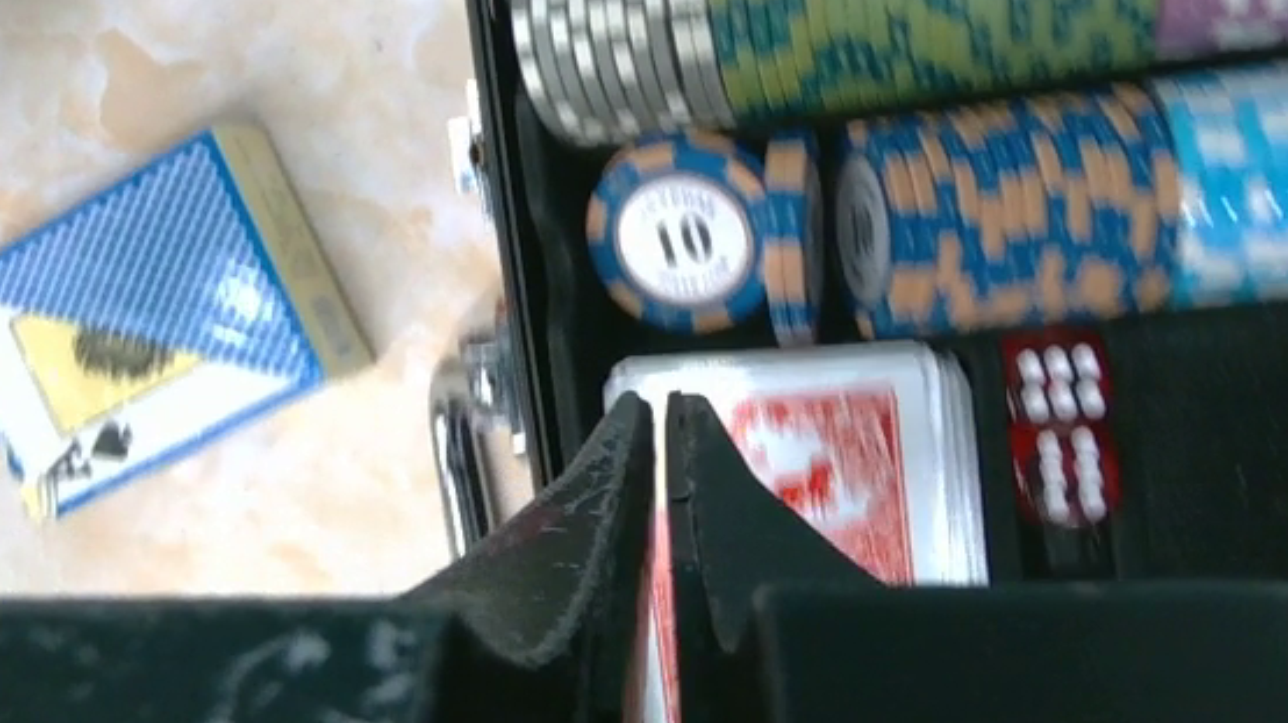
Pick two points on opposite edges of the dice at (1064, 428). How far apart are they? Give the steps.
True size ~ 1.8 cm
Edge pixels: (1009, 434), (1107, 425)
Size in the image = sqrt((1107 - 1009)**2 + (434 - 425)**2) = 98 px
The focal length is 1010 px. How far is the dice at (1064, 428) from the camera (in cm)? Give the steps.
Distance from the camera = focal length * true size / size in the image = 1010 * 1.8 / 98 = 18.6 cm
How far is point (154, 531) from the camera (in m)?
0.264
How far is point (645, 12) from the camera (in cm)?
17.7
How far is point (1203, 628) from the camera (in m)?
0.033
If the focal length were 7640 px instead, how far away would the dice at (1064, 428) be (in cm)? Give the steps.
Distance from the camera = focal length * true size / size in the image = 7640 * 1.8 / 98 = 140.3 cm
